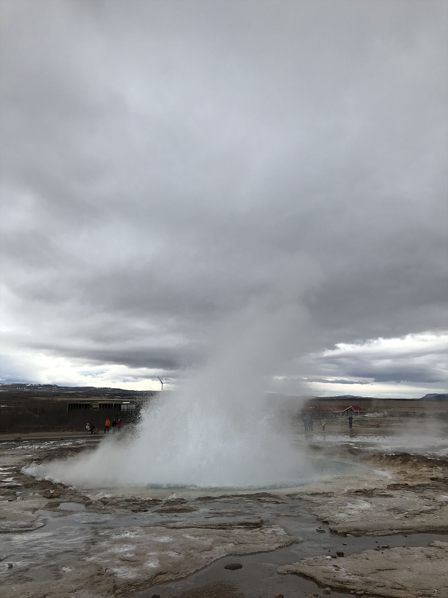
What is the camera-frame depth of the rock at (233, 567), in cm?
636.3
